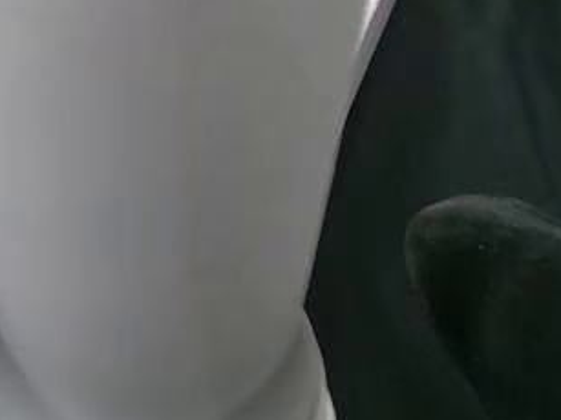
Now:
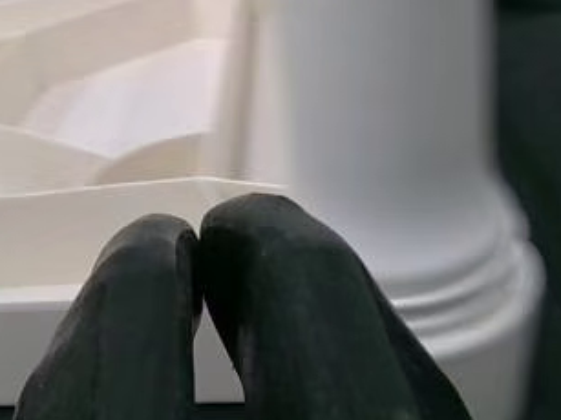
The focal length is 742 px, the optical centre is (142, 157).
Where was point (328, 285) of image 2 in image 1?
on the gripper
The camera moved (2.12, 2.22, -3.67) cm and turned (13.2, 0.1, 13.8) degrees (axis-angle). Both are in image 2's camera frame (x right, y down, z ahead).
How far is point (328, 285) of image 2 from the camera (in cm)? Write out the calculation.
In image 1: it moves with the camera, so can't triangulate
Depth by eye ≈ 6.9 cm
